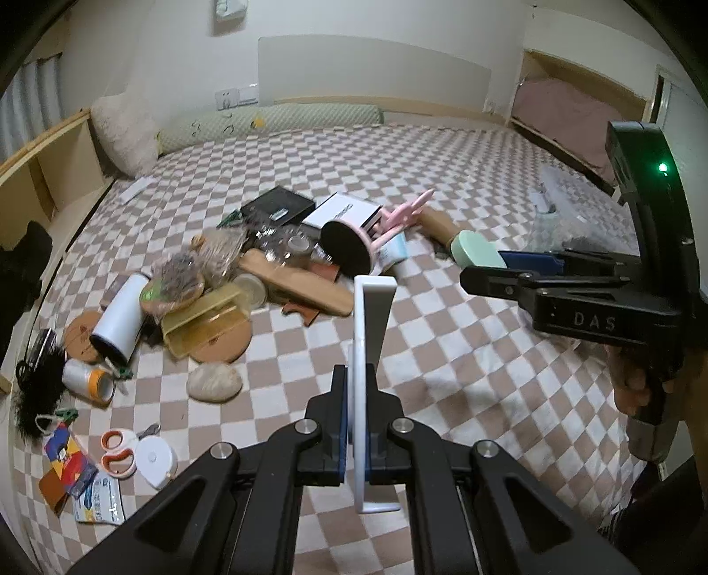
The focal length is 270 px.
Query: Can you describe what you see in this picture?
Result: I see my gripper holding a white object over a bed with a checked cover and a pile of assorted household items, while a person's hand holds another black gripper device on the right.
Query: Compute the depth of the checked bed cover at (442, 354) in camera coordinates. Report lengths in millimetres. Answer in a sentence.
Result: It's 325mm away.
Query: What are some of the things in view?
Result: I can see a checked bed cover, scissors, a smooth stone, a white cylinder, a pink object, a hand, a black gripper device and a white object in my gripper.
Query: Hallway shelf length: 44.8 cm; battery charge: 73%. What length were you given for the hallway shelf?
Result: The hallway shelf is 44.8 cm long.
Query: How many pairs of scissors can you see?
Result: I can see one pair of scissors.
